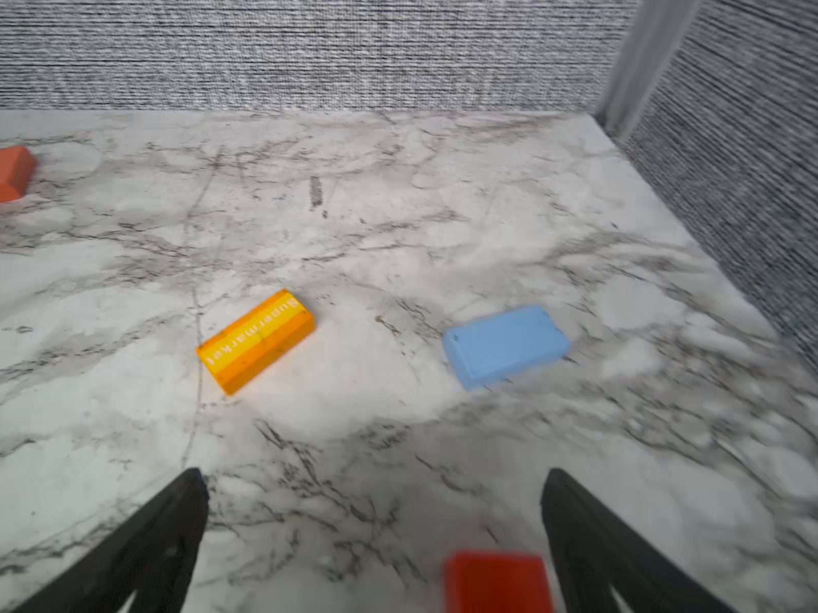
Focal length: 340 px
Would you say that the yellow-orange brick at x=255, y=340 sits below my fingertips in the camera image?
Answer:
No.
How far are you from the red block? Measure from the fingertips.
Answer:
It measures 5.6 cm.
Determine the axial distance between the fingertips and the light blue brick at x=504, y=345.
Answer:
The light blue brick at x=504, y=345 is 8.9 cm ahead.
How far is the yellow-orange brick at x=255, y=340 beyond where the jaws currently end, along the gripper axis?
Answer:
That'd be 9.1 cm.
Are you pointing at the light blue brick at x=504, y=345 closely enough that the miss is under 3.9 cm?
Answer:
No
